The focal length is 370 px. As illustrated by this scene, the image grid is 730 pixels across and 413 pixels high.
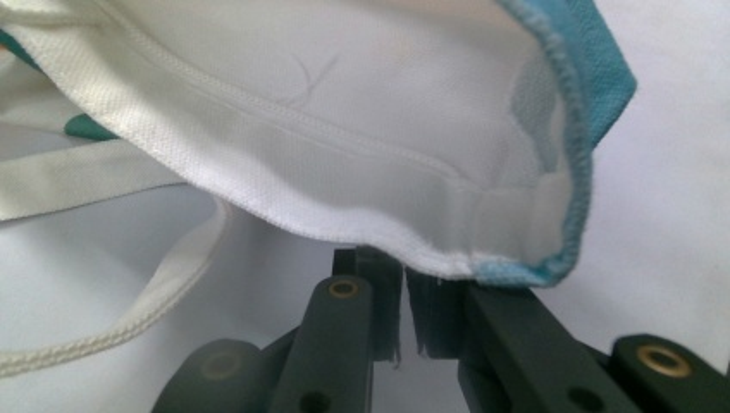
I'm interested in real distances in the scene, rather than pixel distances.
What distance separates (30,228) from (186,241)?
6.4 centimetres

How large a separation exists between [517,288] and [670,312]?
0.083 meters

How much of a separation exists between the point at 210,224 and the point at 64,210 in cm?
6.3

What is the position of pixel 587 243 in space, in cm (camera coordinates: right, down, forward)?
(8.1, 1.3, 13.4)

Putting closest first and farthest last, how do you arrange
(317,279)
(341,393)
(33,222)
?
(341,393), (317,279), (33,222)

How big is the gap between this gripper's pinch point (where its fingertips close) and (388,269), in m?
0.031

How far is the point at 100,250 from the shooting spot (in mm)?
128

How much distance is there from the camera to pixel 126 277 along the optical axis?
0.120 metres

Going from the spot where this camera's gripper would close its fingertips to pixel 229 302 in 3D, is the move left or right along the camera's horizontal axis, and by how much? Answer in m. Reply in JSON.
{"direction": "left", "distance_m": 0.054}

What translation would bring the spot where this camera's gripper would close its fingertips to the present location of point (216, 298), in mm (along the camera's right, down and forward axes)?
(-57, 22, 10)

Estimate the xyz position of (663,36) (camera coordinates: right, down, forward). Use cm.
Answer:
(16.2, -9.2, 20.0)

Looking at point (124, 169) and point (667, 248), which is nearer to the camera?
point (667, 248)

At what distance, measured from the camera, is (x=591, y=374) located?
2.00 inches

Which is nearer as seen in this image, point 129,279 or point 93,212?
point 129,279

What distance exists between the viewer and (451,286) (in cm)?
7.8

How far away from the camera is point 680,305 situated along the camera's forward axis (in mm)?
120

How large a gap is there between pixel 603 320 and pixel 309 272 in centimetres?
9.5

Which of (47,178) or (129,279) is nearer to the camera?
(129,279)

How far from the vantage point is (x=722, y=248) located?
0.428 feet

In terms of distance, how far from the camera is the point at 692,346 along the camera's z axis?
0.113 m

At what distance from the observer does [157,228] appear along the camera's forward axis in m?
0.135

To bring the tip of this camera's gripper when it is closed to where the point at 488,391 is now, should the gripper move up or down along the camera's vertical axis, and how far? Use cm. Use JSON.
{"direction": "down", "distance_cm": 2.5}

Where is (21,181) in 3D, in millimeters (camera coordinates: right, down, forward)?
(-134, -10, 146)

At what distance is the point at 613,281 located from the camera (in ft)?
0.411

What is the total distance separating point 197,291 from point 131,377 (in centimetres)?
3.3

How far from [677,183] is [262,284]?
16.4 cm

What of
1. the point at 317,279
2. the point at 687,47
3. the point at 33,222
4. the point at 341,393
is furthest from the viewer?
the point at 687,47
